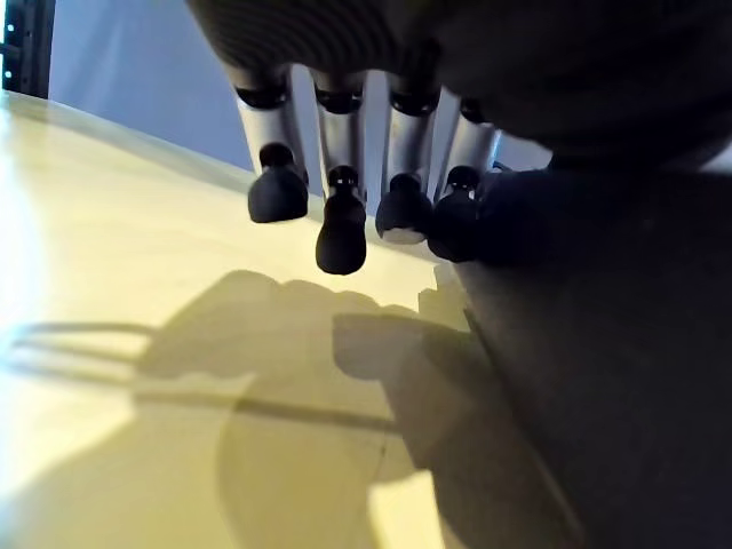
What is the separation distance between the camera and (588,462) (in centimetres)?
6.8

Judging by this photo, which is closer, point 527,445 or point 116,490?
point 116,490

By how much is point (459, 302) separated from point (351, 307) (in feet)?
0.23

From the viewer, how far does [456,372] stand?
134mm

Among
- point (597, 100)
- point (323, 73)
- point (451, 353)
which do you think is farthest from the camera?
point (451, 353)

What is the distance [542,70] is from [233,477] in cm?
9.3

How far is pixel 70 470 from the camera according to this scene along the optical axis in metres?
0.07

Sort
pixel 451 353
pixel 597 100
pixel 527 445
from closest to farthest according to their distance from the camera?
1. pixel 597 100
2. pixel 527 445
3. pixel 451 353

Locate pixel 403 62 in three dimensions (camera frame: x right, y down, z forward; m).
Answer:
(0.005, -0.040, 0.062)

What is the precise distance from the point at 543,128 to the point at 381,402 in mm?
81

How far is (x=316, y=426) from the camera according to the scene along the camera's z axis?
0.09 meters

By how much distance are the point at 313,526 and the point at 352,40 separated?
9.2cm

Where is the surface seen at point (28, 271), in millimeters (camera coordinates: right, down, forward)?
(-113, -7, 117)

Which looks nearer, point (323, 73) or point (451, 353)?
point (323, 73)

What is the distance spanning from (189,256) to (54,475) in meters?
0.10

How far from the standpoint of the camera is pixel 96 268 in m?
0.13

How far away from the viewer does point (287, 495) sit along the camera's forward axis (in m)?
0.08

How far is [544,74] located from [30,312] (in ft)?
0.45

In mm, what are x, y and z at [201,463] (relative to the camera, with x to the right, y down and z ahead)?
(-36, 36, 76)

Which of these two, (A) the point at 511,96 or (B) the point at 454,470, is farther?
(B) the point at 454,470

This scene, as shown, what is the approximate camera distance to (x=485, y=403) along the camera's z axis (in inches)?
4.74

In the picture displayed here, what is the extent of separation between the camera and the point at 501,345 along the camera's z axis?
0.10 metres

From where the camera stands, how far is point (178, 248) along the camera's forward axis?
0.16 metres
